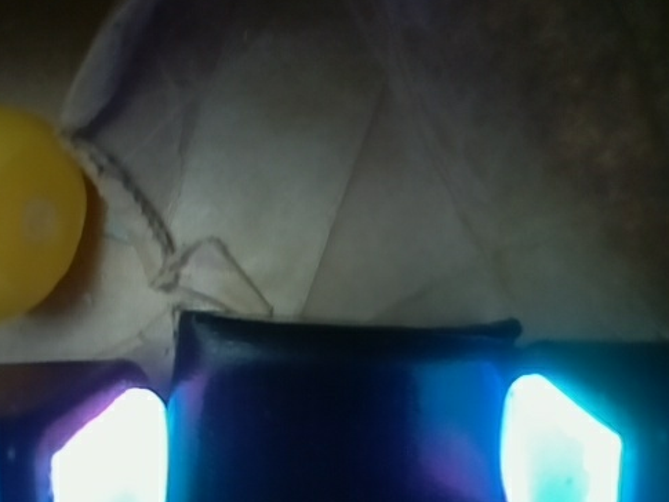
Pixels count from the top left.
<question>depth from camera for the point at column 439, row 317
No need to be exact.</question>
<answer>Looks like 0.09 metres.</answer>
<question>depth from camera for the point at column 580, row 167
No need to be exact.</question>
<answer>Looks like 0.09 metres.</answer>
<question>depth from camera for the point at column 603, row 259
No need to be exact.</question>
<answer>Looks like 0.09 metres.</answer>
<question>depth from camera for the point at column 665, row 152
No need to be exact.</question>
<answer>Looks like 0.09 metres.</answer>
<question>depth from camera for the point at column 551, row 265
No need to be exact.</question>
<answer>Looks like 0.09 metres.</answer>
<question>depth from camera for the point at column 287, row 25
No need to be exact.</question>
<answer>Looks like 0.08 metres.</answer>
